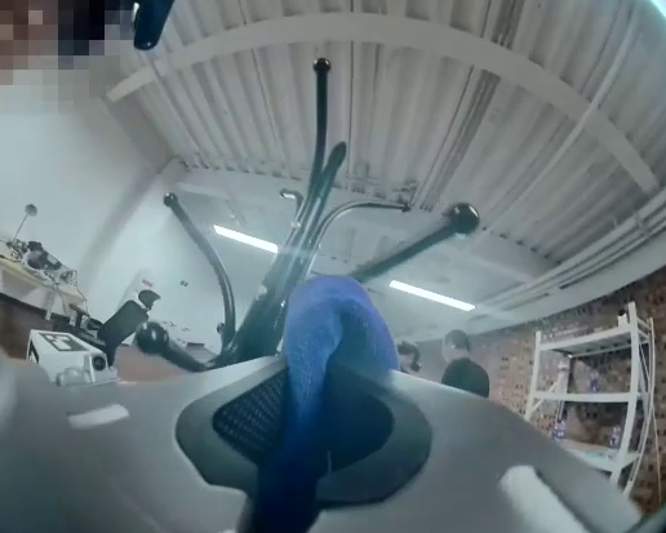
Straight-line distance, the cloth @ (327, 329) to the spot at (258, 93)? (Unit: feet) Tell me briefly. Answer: roughly 6.7 ft
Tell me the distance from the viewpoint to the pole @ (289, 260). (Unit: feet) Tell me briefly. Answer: Estimated at 0.7 ft.
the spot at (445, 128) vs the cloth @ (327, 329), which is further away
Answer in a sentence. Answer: The spot at (445, 128) is the more distant one.
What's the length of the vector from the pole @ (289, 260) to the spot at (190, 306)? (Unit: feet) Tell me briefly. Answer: Estimated: 15.3 ft.
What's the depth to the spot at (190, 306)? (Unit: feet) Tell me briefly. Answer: 11.9 ft, roughly.
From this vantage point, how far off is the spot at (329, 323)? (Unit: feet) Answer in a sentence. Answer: The camera is 0.3 ft from the spot at (329, 323).
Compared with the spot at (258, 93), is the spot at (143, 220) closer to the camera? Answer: No.
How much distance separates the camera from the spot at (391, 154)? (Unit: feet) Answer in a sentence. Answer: Its depth is about 5.0 ft.
